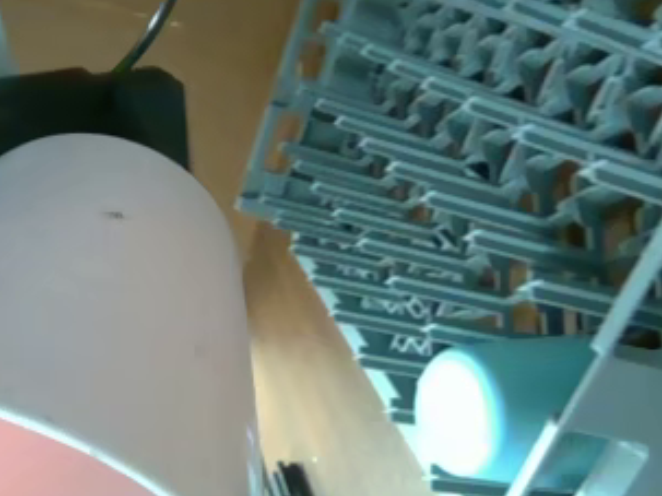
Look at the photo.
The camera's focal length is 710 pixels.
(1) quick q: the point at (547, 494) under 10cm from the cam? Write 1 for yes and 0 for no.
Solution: 0
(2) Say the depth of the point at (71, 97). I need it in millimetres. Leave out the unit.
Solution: 205
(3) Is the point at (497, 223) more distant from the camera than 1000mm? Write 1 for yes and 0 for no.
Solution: 0
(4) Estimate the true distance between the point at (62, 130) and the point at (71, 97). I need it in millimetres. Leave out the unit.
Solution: 10
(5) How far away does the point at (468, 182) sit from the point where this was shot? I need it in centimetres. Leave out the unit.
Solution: 47.2
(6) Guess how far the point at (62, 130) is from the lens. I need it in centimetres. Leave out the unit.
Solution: 20.5
